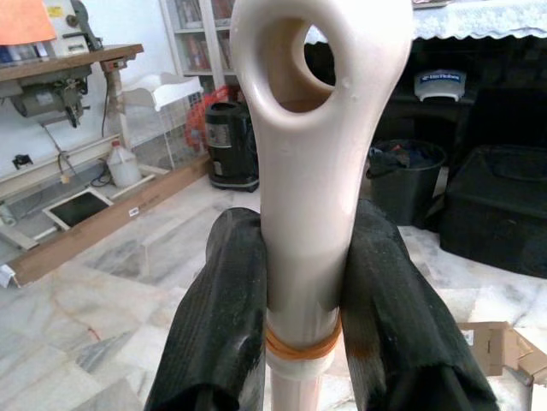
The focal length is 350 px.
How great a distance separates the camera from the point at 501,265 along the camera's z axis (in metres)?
1.09

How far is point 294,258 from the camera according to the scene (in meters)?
0.07

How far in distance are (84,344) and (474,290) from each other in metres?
1.18

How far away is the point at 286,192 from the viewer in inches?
2.75

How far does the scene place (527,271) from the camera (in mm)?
1058

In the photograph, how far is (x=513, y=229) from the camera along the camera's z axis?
3.340 ft

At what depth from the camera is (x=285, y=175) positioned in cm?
6.9

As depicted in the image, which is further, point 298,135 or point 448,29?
point 448,29

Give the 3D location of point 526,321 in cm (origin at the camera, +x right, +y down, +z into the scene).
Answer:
(67.9, 31.8, 94.2)

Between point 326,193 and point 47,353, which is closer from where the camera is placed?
point 326,193

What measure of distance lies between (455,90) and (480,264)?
2.003 ft

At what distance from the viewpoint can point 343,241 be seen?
0.256 feet

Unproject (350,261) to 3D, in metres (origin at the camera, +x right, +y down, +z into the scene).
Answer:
(0.017, 0.013, 0.080)

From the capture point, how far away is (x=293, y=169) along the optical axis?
6.7 cm

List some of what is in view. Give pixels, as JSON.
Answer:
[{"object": "cap", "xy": [438, 84]}]

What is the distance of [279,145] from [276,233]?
19 mm
